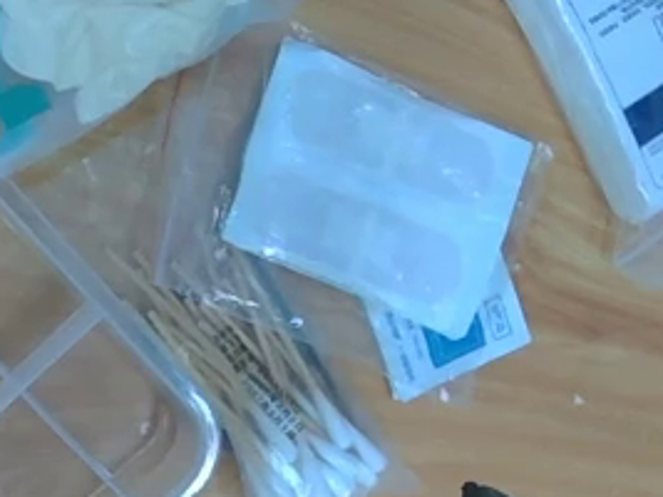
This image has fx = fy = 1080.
**Question:** Check: the spot at pixel (535, 93) nearer than 0.2 meters to camera?
**Answer:** nope

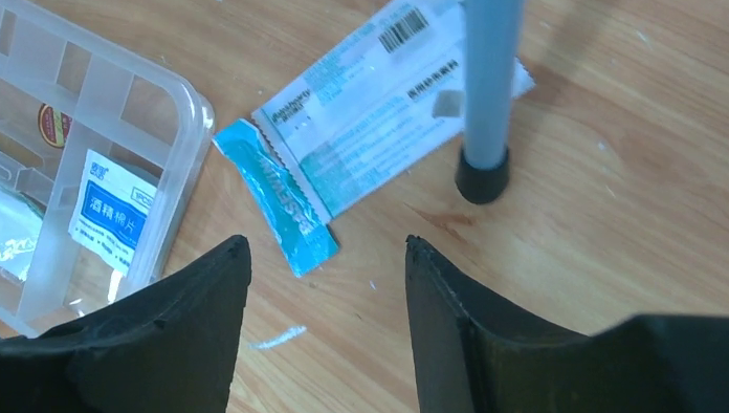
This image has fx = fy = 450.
**Question:** Check: the spot at pixel (138, 67) nearer than 0.4 meters to camera?
**Answer:** yep

